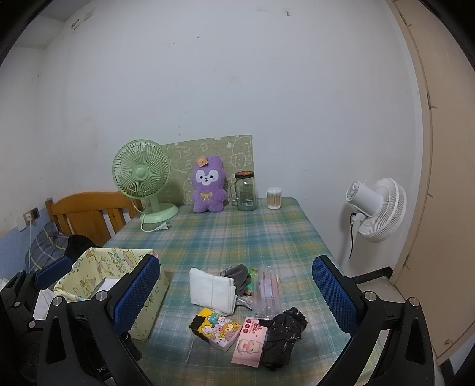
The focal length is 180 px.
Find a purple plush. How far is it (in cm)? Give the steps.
Location: (208, 188)
Edges: (207, 158), (210, 211)
Size in the image = sqrt((210 - 207)^2 + (211 - 158)^2) = 53 px
Real size: about 21.5 cm
Distance from the camera = focal length * real size / size in the image = 180 * 21.5 / 53 = 73.0 cm
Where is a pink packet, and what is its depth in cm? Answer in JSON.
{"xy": [249, 344], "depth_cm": 21.2}
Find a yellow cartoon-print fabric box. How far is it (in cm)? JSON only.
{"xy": [148, 309], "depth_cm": 25.1}
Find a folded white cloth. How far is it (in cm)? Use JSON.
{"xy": [212, 289], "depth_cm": 28.1}
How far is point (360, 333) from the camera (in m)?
0.042
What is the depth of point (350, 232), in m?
0.852
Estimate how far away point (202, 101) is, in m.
0.655
